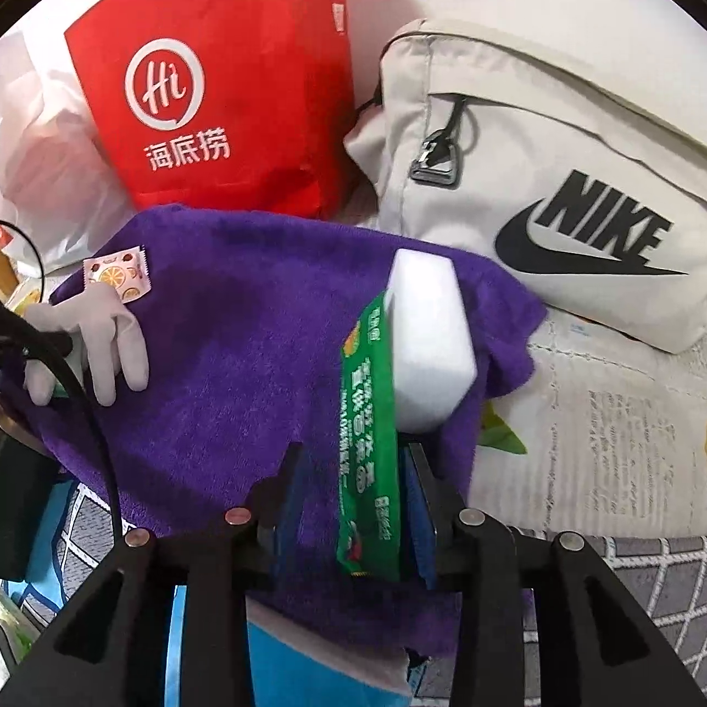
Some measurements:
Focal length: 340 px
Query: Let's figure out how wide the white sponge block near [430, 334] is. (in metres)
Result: The white sponge block near [430, 334] is approximately 0.034 m in width.
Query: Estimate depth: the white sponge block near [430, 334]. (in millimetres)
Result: The distance between the lens and the white sponge block near [430, 334] is 132 mm.
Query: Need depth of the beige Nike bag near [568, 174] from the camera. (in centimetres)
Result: The camera is separated from the beige Nike bag near [568, 174] by 14.3 cm.
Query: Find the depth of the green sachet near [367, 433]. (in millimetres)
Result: The z-distance from the camera to the green sachet near [367, 433] is 133 mm.
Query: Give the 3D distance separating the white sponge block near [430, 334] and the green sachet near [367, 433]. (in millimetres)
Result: Between the white sponge block near [430, 334] and the green sachet near [367, 433], the distance is 47 mm.
